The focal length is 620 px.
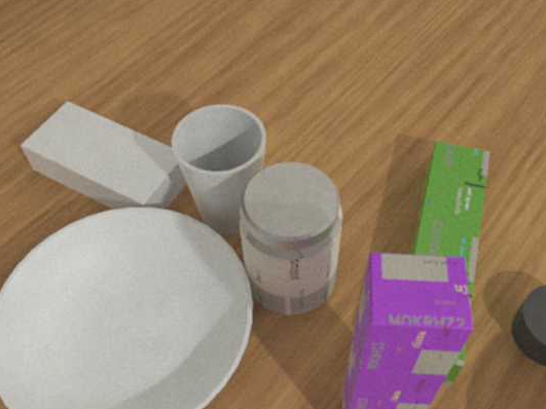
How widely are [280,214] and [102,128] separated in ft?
0.73

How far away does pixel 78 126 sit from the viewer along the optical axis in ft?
1.78

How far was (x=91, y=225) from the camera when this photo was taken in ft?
1.57

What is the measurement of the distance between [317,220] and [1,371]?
0.761 ft

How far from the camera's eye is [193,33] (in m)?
0.67

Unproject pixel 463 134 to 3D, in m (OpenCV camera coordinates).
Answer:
(0.178, -0.066, 0.573)

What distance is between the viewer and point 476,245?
45.7 cm

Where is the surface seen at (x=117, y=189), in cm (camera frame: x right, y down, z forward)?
(-12.5, -1.2, 50.2)

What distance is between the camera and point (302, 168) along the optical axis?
1.365 feet

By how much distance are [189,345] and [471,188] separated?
252 mm

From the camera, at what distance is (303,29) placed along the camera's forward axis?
66.7cm

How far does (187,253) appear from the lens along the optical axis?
1.578ft

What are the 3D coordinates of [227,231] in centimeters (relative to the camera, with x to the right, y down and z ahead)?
(-3.7, 2.3, 50.9)

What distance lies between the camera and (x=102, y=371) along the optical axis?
44.3cm

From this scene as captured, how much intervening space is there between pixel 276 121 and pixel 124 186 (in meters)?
0.16

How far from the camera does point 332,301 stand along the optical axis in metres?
0.47
